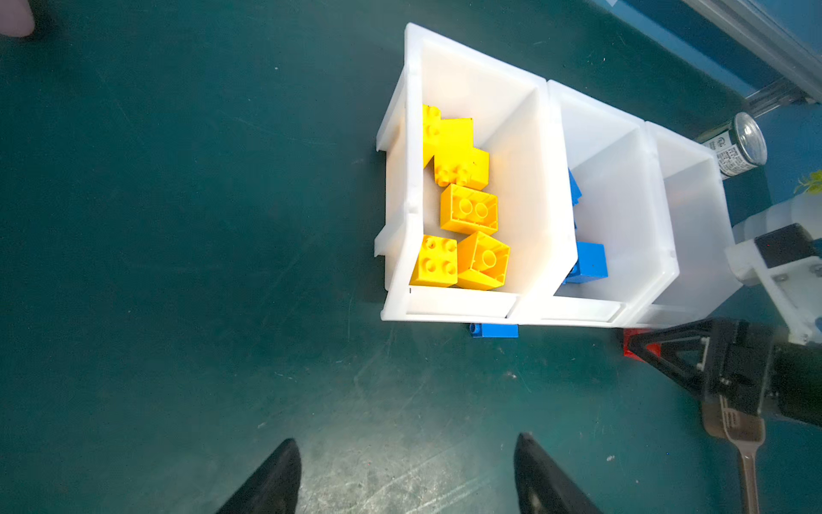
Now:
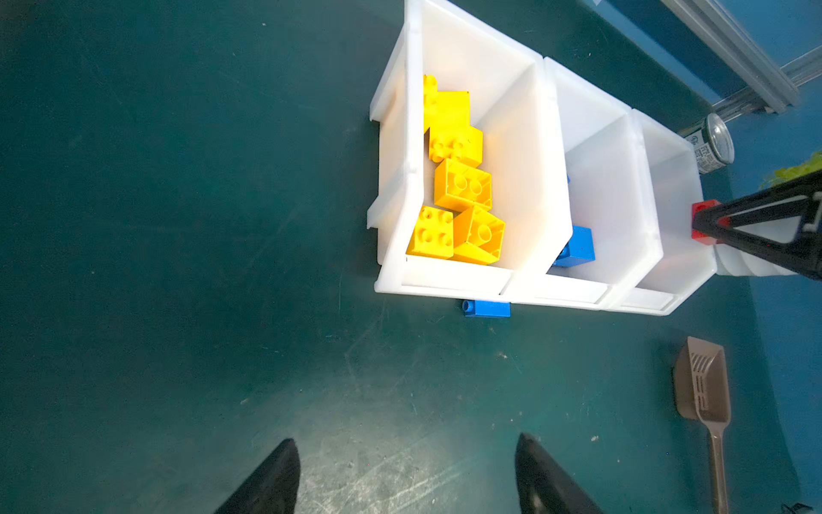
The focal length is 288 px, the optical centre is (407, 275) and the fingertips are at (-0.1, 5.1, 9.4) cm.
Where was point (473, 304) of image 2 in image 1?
[480, 327]
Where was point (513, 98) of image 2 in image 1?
[517, 121]
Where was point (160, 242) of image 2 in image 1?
[185, 281]
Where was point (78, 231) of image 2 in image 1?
[116, 275]
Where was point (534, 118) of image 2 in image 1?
[538, 143]
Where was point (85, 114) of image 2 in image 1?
[120, 170]
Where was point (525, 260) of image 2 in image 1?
[530, 284]
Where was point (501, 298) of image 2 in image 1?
[508, 321]
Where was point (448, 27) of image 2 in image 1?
[449, 61]
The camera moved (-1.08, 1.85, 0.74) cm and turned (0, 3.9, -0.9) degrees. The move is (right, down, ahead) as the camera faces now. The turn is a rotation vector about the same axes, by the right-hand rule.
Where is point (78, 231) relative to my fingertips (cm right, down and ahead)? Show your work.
Match in image 1: (116, 275)
Lens distortion: small, but non-square pixels can throw off triangulation
Depth by eye ≈ 15.4 cm
Right of the camera = (x − centre x) × depth ÷ focal length = (78 − 407) × 15.4 ÷ 288 = -17.6 cm
Down from the camera = (y − centre y) × depth ÷ focal length = (231 − 275) × 15.4 ÷ 288 = -2.4 cm
From the fingertips = (right, down, depth) − fingertips = (-17.6, -2.4, 15.4) − (-0.1, 5.1, 9.4) = (-17.5, -7.5, 6.0) cm
Would the fingertips close on that exact spot? no
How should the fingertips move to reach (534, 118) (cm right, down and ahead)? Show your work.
Match in image 1: (538, 143)
Lens distortion: small, but non-square pixels can throw off triangulation
Depth by eye ≈ 22.1 cm
Right of the camera ≈ 9.8 cm
Down from the camera ≈ -11.3 cm
From the fingertips = (right, down, depth) − fingertips = (9.8, -11.3, 22.1) − (-0.1, 5.1, 9.4) = (9.9, -16.4, 12.7) cm
Would the fingertips close on that exact spot? no
